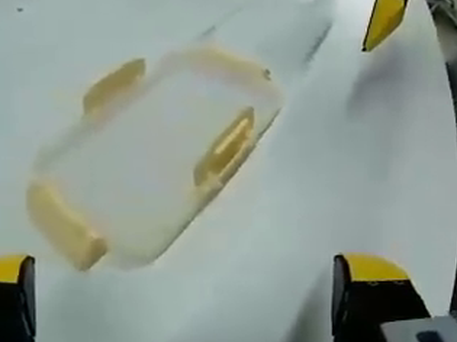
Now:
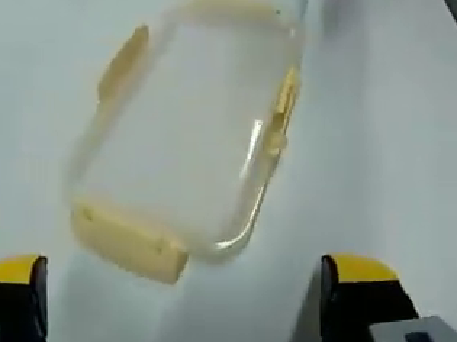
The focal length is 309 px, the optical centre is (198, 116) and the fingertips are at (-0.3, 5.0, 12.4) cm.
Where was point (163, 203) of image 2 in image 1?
[103, 203]
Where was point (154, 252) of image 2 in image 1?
[75, 236]
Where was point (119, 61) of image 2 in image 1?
[108, 83]
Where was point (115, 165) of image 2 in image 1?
[76, 165]
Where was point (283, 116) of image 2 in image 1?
[225, 160]
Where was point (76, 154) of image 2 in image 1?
[47, 149]
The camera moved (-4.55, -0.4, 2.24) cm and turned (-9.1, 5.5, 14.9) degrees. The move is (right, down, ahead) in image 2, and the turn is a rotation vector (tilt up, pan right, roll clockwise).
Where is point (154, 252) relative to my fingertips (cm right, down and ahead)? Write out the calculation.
Same point in image 1: (75, 236)
Lens distortion: too large to triangulate
Depth by eye ≈ 13.7 cm
Right of the camera ≈ -2.1 cm
Down from the camera ≈ 6.6 cm
Offset = (right, down, depth) − fingertips = (-2.1, 6.6, 13.7) − (-0.3, 5.0, 12.4) = (-1.8, 1.6, 1.3) cm
Between the fingers? maybe
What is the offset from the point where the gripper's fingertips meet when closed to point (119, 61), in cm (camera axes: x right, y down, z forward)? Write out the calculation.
Same point in image 1: (108, 83)
Lens distortion: small
Corrected for the turn = (108, 83) rotated by (9.1, -5.5, -14.9) degrees = (60, 61)
Disparity in x = 60 − 119 = -59 px
Pixels from centre = 60 − 198 = -138 px
Depth = (focal length × move right − pixels from centre × move ahead) ÷ disparity = (309 × (-4.55) − (-138) × 2.24) ÷ (-59) = (-1405.95 − (-309.12)) ÷ (-59) = -1096.83 ÷ (-59) = 18.6 cm
Right of the camera ≈ -4.9 cm
Down from the camera ≈ -3.4 cm
Offset = (right, down, depth) − fingertips = (-4.9, -3.4, 18.6) − (-0.3, 5.0, 12.4) = (-4.6, -8.4, 6.2) cm
Between the fingers? no
